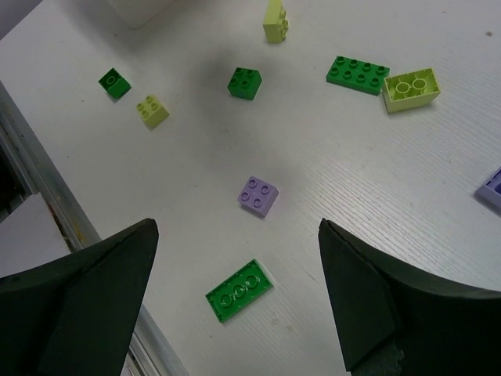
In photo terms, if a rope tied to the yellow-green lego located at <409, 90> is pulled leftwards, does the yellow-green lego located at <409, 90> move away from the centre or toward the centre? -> toward the centre
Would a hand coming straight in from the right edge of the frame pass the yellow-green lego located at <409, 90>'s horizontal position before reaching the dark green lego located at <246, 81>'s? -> yes
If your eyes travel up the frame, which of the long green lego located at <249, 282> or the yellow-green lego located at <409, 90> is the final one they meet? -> the yellow-green lego
